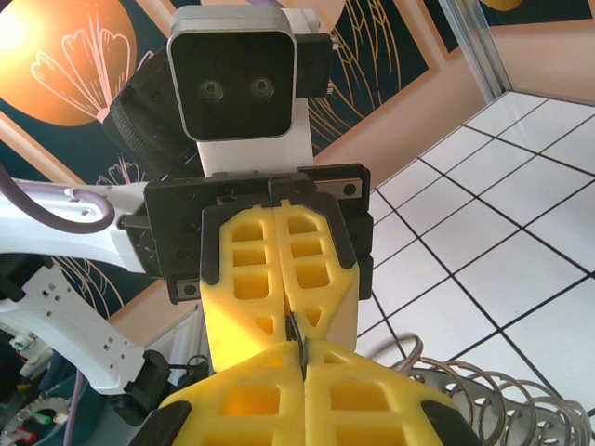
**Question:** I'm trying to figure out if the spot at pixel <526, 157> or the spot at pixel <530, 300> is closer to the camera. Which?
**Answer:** the spot at pixel <530, 300>

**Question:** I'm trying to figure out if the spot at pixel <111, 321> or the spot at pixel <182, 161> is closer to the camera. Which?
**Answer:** the spot at pixel <182, 161>

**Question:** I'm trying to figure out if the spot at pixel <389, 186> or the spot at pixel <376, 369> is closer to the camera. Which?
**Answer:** the spot at pixel <376, 369>

